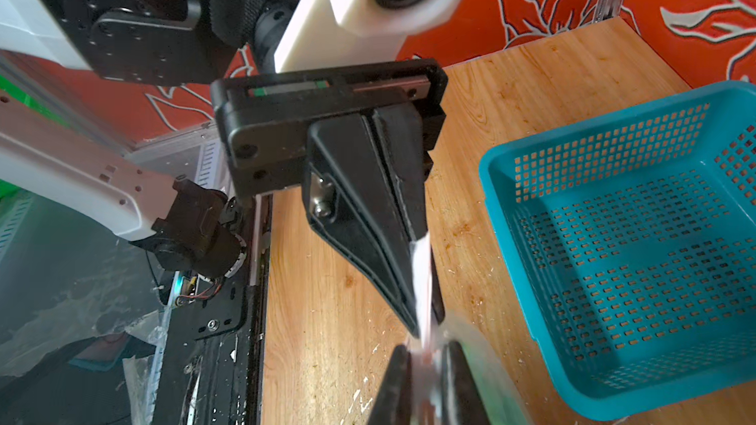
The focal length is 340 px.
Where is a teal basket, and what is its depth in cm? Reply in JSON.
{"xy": [688, 238], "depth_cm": 42.3}
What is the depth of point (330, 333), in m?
0.432
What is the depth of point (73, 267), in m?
0.550
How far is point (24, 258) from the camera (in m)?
0.577
